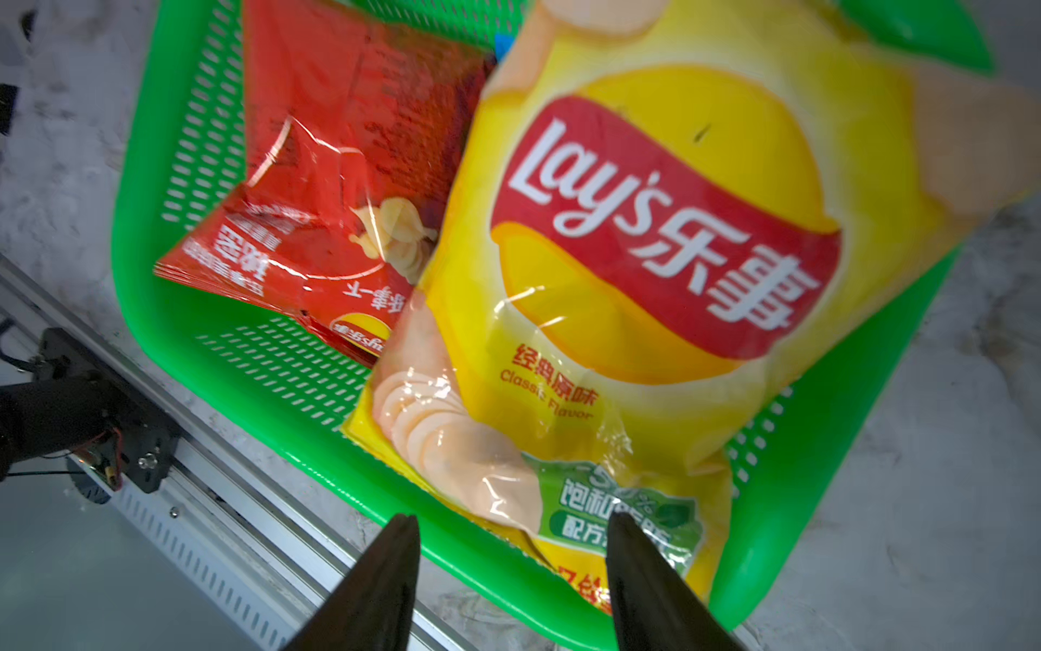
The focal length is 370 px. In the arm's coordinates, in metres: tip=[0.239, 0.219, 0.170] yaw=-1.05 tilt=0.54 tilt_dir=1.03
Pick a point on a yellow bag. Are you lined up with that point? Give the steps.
Yellow bag: at (702, 193)
Going straight down, the gripper lands at: (531, 499)
Gap right in the image ≈ 0.045 m
Gap up in the image ≈ 0.079 m
Image right, in the arm's axes = (cos(yaw), sin(yaw)) = (cos(-1.05), sin(-1.05)) = (0.498, -0.867)
Image up, in the arm's axes = (-sin(yaw), cos(yaw)) = (0.867, 0.498)
Move = gap right × image right + gap up × image up = 0.045 × (0.498, -0.867) + 0.079 × (0.867, 0.498) = (0.091, 0.000) m
New position = tip + move = (0.239, 0.219) + (0.091, 0.000) = (0.330, 0.219) m
Distance to move = √(0.091² + 0.000²) = 0.091 m
Lined up (within 0.02 m)? 0.091 ≥ 0.02, so no
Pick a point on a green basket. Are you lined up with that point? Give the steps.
Green basket: at (269, 376)
Going straight down, the gripper lands at: (531, 499)
Gap right in the image ≈ -0.173 m
Gap up in the image ≈ 0.021 m
Image right, in the arm's axes = (cos(yaw), sin(yaw)) = (cos(-1.05), sin(-1.05)) = (0.498, -0.867)
Image up, in the arm's axes = (-sin(yaw), cos(yaw)) = (0.867, 0.498)
Move = gap right × image right + gap up × image up = -0.173 × (0.498, -0.867) + 0.021 × (0.867, 0.498) = (-0.068, 0.160) m
New position = tip + move = (0.239, 0.219) + (-0.068, 0.160) = (0.171, 0.379) m
Distance to move = √((-0.068)² + 0.160²) = 0.174 m
Lined up (within 0.02 m)? 0.174 ≥ 0.02, so no
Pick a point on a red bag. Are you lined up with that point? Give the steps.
Red bag: at (316, 245)
Going straight down, the gripper lands at: (531, 499)
Gap right in the image ≈ -0.139 m
Gap up in the image ≈ 0.091 m
Image right, in the arm's axes = (cos(yaw), sin(yaw)) = (cos(-1.05), sin(-1.05)) = (0.498, -0.867)
Image up, in the arm's axes = (-sin(yaw), cos(yaw)) = (0.867, 0.498)
Move = gap right × image right + gap up × image up = -0.139 × (0.498, -0.867) + 0.091 × (0.867, 0.498) = (0.010, 0.166) m
New position = tip + move = (0.239, 0.219) + (0.010, 0.166) = (0.249, 0.385) m
Distance to move = √(0.010² + 0.166²) = 0.166 m
Lined up (within 0.02 m)? 0.166 ≥ 0.02, so no
